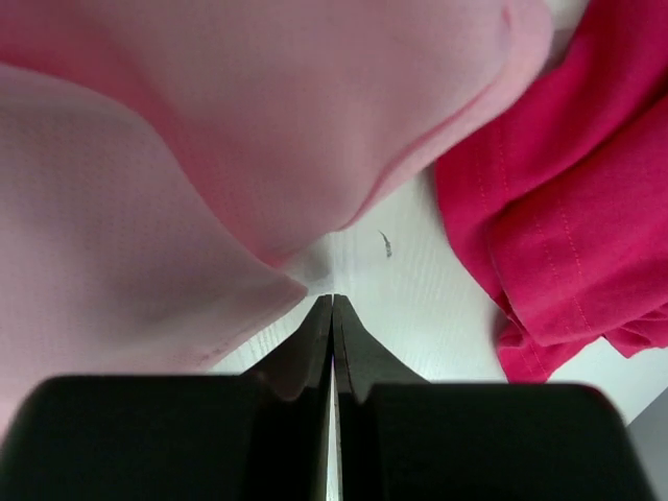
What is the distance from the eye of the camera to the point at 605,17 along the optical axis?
10.7 centimetres

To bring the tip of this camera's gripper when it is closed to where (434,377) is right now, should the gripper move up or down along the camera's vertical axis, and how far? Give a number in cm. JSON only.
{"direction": "down", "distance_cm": 5.1}

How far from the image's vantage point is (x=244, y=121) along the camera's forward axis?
107 millimetres

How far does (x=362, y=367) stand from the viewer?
8.2 centimetres

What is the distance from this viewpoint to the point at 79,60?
8.5 centimetres

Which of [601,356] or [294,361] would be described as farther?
[601,356]

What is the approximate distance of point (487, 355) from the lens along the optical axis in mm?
230

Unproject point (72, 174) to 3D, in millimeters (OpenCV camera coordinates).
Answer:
(-51, -16, 78)

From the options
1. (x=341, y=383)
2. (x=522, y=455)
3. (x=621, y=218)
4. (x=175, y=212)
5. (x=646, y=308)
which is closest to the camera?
(x=522, y=455)

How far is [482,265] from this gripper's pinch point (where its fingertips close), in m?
0.060

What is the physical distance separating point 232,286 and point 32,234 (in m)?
0.051

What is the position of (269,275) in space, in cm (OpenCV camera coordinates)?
(-2.0, 0.6, 12.5)

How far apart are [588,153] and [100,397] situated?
0.127 metres

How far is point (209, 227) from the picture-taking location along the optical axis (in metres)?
0.102

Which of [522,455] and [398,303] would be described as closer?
[522,455]

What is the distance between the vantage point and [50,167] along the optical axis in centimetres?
7.6

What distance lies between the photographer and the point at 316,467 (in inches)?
2.37

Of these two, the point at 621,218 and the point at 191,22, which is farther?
the point at 621,218

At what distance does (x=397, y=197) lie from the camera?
5.40 inches

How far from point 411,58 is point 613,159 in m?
0.062

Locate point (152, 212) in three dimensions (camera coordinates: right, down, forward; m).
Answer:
(-0.041, -0.010, 0.091)

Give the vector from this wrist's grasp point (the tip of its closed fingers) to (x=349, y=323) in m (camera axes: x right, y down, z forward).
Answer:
(0.005, 0.001, -0.036)

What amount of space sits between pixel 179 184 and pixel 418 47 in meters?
0.067

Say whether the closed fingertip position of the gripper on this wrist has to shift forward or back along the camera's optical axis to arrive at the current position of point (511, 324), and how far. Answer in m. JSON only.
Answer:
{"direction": "forward", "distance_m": 0.052}

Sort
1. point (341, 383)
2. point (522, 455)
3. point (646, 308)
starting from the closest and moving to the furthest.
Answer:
point (522, 455)
point (341, 383)
point (646, 308)

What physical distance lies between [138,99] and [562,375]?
300 millimetres
